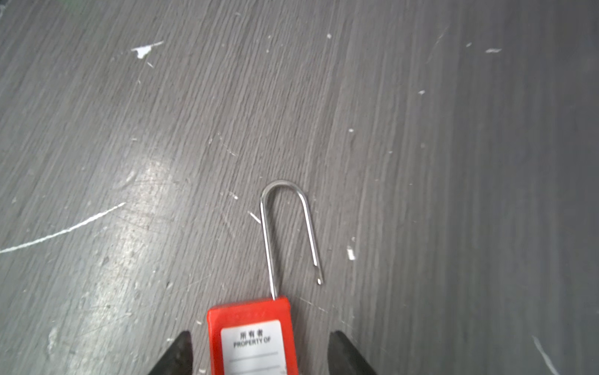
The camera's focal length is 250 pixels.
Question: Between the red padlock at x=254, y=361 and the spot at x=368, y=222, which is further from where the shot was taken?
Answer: the spot at x=368, y=222

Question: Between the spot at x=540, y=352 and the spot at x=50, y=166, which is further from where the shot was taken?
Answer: the spot at x=540, y=352

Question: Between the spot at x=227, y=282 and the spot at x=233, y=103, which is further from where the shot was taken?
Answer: the spot at x=233, y=103

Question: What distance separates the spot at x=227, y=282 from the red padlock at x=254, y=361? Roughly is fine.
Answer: 4 cm

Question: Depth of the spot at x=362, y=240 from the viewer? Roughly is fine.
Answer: 15 cm

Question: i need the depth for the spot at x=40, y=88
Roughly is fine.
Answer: 14 cm

